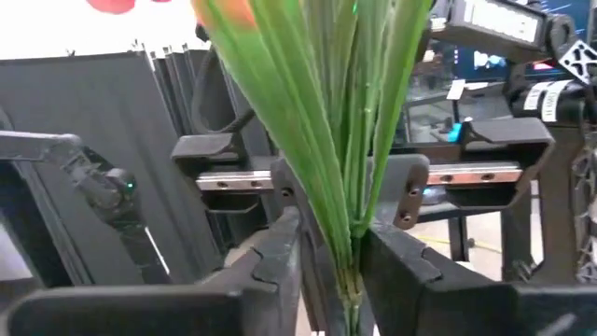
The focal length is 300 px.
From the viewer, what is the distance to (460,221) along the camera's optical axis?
1.436 metres

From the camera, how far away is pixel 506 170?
147mm

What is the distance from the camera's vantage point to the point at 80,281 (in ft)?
5.660

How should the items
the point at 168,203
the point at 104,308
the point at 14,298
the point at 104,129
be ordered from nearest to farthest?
the point at 104,308 → the point at 104,129 → the point at 168,203 → the point at 14,298

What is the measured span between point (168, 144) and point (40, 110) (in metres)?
0.716

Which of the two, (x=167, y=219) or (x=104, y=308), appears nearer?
(x=104, y=308)

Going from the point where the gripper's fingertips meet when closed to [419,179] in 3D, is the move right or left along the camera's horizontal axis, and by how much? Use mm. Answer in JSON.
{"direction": "right", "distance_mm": 41}

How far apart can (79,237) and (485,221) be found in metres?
2.682

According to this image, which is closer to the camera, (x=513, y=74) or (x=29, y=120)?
(x=513, y=74)

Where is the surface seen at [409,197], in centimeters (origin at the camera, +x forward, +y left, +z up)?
(14.3, -4.9, -1.4)

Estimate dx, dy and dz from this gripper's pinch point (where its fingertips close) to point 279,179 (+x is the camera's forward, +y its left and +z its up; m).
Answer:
(0.036, 0.023, 0.013)

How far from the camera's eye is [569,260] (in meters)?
0.385

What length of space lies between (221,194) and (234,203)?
1.0cm

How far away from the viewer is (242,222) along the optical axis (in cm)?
282.7

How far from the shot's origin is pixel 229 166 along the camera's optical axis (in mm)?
171

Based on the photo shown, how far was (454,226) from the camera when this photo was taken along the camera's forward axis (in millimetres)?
1454

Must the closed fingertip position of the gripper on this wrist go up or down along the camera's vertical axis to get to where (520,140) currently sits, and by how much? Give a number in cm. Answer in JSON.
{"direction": "up", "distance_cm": 3.1}

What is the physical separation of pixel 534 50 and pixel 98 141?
2079 millimetres

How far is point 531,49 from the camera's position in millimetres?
283

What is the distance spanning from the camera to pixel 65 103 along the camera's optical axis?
5.411ft

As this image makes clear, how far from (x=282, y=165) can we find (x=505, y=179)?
4.42 inches

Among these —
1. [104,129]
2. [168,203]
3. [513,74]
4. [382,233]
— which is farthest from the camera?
[168,203]

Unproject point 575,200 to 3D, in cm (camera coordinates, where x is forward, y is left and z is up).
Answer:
(35.6, -32.3, -3.8)

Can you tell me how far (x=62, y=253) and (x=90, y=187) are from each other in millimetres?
1689

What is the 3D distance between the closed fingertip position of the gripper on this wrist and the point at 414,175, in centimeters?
4.9

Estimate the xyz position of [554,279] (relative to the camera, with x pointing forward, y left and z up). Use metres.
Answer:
(0.407, -0.341, -0.152)

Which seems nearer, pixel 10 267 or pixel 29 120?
pixel 29 120
